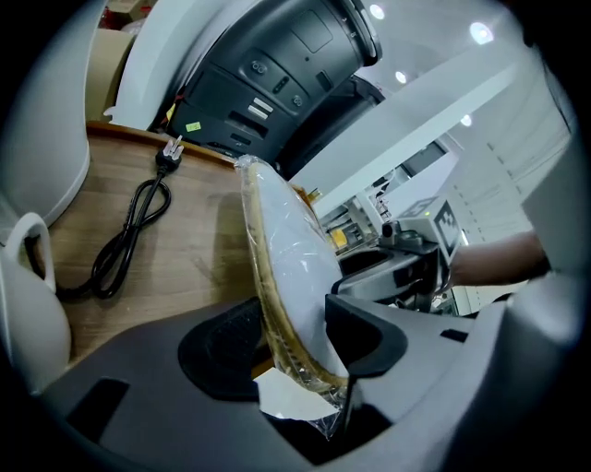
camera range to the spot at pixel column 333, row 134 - 0.816 m.
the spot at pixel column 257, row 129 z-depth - 0.568 m.
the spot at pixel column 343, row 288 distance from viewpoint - 0.109 m.
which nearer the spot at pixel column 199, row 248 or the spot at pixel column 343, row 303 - The spot at pixel column 343, row 303.
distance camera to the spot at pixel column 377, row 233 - 0.696 m.
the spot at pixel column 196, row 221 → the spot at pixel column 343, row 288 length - 0.170 m.
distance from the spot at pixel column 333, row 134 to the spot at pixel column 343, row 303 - 1.057 m.
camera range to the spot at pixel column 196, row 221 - 0.143 m.
